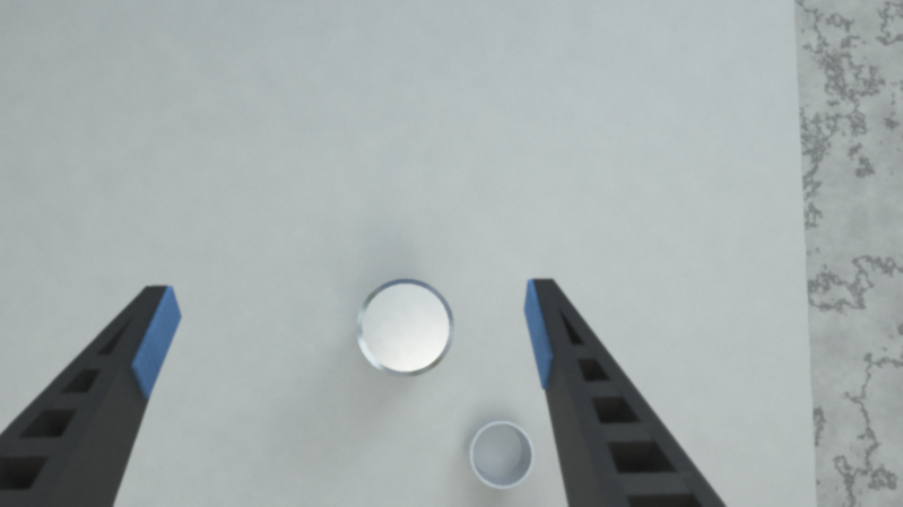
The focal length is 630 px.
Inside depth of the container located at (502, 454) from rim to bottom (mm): 28
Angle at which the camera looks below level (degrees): 80
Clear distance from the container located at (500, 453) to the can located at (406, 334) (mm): 64
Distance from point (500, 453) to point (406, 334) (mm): 171
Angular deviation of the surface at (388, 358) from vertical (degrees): 90
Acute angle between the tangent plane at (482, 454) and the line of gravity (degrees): 90
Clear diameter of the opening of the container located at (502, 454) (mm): 47
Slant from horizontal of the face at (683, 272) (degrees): 0
